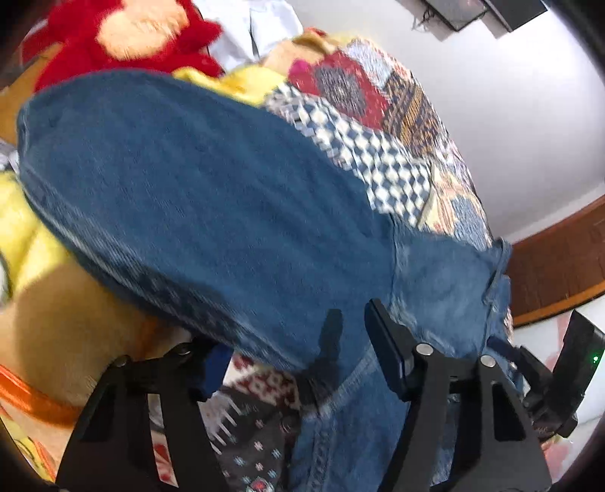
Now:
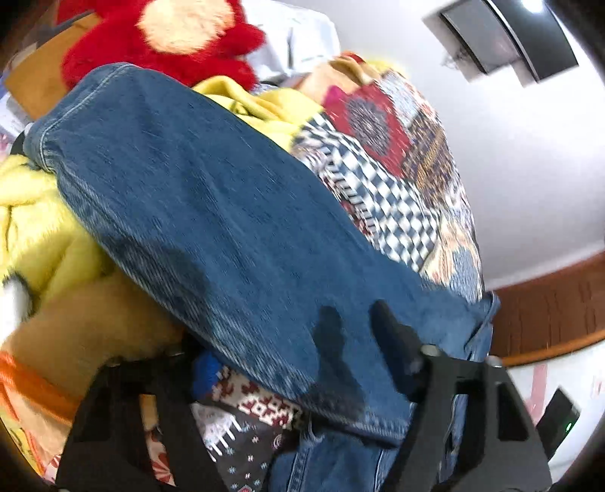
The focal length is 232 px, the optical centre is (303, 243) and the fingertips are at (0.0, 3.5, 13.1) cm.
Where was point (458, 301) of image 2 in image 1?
[467, 249]
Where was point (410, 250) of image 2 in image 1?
[404, 201]
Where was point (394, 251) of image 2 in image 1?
[386, 204]
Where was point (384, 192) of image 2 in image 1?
[363, 144]
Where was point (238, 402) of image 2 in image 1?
[233, 381]
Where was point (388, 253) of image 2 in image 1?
[380, 206]
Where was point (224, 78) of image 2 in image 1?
[186, 71]
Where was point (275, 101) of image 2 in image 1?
[237, 79]
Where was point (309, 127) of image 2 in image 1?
[273, 94]
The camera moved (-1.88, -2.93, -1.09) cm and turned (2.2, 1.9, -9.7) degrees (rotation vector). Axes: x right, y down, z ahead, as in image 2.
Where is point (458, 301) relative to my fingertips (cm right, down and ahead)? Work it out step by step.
In image 1: (467, 249)
Lens distortion: too large to triangulate
Depth ≈ 26.8 cm
Right of the camera ≈ 22.1 cm
Down from the camera ≈ 8.2 cm
From the fingertips = (right, down, depth) - fingertips = (22.1, 8.2, 26.8) - (0.0, 3.5, 13.1) = (22.1, 4.7, 13.7) cm
Between the fingers? no
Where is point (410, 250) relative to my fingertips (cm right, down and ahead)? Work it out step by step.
In image 1: (404, 201)
Lens distortion: too large to triangulate
Depth ≈ 28.0 cm
Right of the camera ≈ 14.0 cm
Down from the camera ≈ 1.0 cm
From the fingertips = (right, down, depth) - fingertips = (14.0, 1.0, 28.0) - (0.0, 3.5, 13.1) = (14.0, -2.5, 14.9) cm
Between the fingers? no
